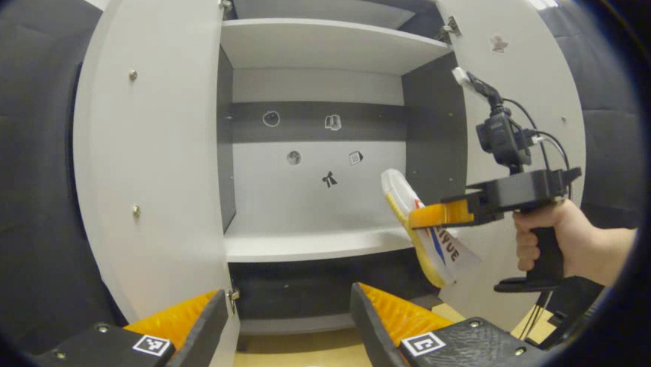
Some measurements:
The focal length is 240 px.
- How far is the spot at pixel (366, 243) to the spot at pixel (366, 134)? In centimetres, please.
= 39.7
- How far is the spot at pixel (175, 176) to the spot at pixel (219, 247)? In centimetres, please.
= 19.4
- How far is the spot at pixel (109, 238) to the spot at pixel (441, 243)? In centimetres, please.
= 39.9
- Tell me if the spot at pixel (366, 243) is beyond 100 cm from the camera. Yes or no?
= no
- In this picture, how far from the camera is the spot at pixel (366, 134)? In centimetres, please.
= 70.2
